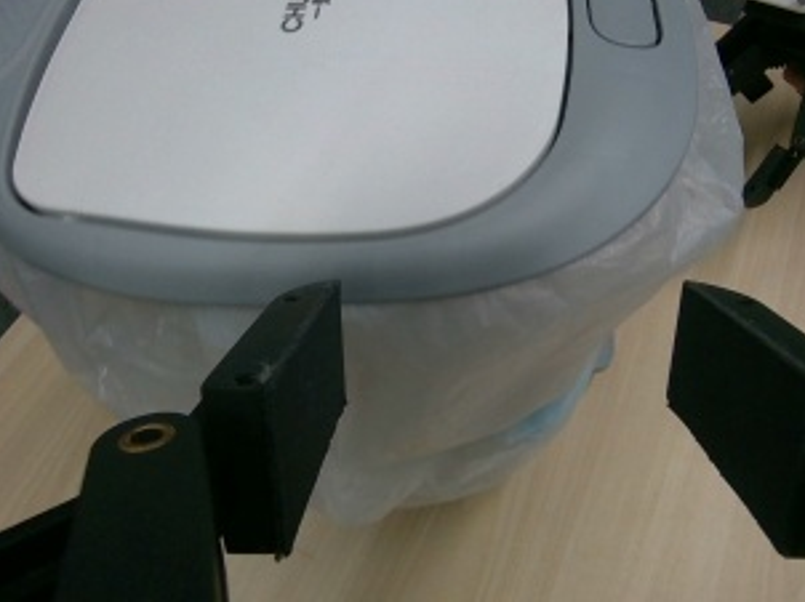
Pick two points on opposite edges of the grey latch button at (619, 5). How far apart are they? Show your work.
Actual size ≈ 2.0 cm
Endpoints: (587, 5), (654, 5)
Size in the image = 654 − 587 = 67 px
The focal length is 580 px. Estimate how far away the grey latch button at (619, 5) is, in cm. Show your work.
Depth = focal length × actual size ÷ size in the image = 580 × 2.0 ÷ 67 = 17.3 cm
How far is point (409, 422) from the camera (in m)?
0.174
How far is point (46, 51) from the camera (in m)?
0.170
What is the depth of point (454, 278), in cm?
13.4
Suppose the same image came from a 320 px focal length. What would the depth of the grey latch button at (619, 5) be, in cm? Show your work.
Depth = focal length × actual size ÷ size in the image = 320 × 2.0 ÷ 67 = 9.6 cm
